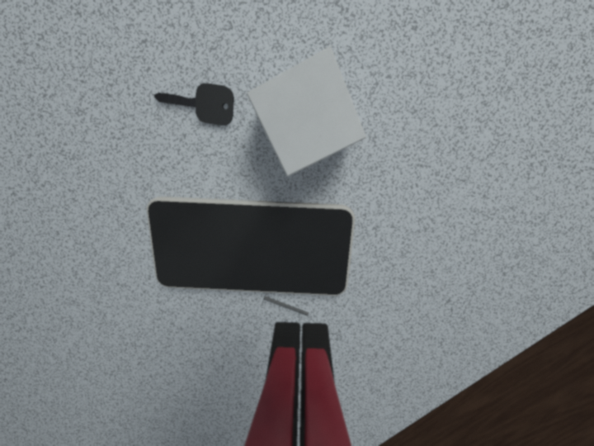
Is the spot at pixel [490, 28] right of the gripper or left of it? Right
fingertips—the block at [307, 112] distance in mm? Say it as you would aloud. One hundred seven millimetres
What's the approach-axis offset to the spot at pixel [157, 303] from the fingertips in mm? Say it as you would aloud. One hundred seventeen millimetres
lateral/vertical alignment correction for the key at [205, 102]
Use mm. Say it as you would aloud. Sixty-seven millimetres left, then ninety-two millimetres up
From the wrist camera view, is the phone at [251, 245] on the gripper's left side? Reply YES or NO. YES
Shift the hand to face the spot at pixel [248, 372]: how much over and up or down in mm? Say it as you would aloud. Fifty-two millimetres left, then one hundred forty-three millimetres down
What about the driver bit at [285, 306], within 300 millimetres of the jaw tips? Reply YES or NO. YES
